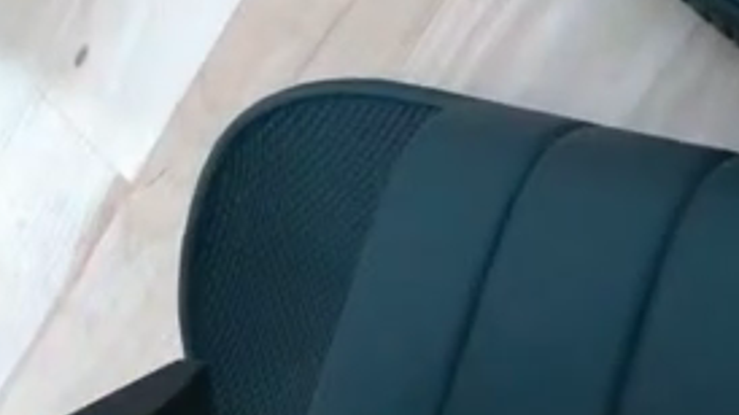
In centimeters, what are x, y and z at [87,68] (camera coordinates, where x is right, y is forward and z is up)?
(-7.4, 23.7, 3.6)

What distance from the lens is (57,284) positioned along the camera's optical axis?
0.762 feet

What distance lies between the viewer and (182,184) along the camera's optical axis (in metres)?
0.213

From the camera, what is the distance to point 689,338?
0.302 ft

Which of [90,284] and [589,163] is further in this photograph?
[90,284]

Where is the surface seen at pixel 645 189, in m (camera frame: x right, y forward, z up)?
(0.033, 0.102, 0.002)

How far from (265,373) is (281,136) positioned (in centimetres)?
4.5

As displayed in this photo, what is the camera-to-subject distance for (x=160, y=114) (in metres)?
0.220

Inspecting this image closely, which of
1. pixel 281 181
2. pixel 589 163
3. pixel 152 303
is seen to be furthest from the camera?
pixel 152 303

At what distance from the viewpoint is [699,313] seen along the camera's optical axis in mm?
92

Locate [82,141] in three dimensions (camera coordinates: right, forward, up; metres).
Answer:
(-0.075, 0.234, 0.017)

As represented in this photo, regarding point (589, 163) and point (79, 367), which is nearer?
point (589, 163)

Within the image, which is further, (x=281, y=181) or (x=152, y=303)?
(x=152, y=303)

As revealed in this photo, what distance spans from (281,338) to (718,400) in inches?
3.55

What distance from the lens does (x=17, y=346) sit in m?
0.238

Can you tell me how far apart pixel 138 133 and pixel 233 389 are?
84 mm

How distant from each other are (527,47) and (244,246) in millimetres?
67

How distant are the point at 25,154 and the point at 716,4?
0.187 metres

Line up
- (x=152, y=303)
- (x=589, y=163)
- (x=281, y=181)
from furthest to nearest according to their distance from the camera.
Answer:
(x=152, y=303), (x=281, y=181), (x=589, y=163)

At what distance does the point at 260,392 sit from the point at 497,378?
0.068 m

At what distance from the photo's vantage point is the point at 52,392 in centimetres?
22.8

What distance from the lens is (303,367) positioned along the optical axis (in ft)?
0.516

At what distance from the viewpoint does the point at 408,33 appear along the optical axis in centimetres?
18.5
